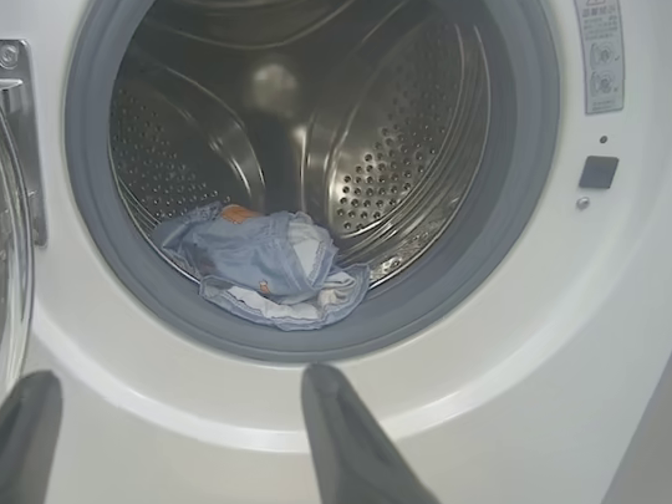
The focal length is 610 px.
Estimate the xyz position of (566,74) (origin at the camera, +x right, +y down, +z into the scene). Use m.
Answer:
(0.150, -0.116, 0.454)

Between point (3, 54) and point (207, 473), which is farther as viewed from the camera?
point (207, 473)

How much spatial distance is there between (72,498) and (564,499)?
1.474ft

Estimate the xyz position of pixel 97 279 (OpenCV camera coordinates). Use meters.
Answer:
(-0.184, 0.020, 0.449)

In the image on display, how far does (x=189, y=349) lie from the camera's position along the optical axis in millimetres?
487

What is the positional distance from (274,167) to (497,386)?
1.370 feet

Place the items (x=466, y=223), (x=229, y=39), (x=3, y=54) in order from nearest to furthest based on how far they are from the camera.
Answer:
1. (x=3, y=54)
2. (x=466, y=223)
3. (x=229, y=39)

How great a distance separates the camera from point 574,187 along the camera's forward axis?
485mm

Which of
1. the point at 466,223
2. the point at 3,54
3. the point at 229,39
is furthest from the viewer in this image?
the point at 229,39

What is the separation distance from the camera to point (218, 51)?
29.72 inches

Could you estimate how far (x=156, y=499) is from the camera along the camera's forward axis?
0.516 meters

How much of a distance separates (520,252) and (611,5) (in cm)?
17.1

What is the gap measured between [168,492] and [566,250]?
1.264 ft

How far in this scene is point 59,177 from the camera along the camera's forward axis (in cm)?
41.6

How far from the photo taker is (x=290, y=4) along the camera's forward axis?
74.9 centimetres

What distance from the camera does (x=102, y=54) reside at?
392mm

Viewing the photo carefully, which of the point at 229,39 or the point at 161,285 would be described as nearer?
the point at 161,285

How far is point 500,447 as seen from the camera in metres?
0.542

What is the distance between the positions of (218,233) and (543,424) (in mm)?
326

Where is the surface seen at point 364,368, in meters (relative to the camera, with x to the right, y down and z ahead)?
(0.024, 0.099, 0.519)

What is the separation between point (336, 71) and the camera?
0.789 metres

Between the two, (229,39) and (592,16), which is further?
(229,39)

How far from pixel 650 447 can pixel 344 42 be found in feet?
2.515
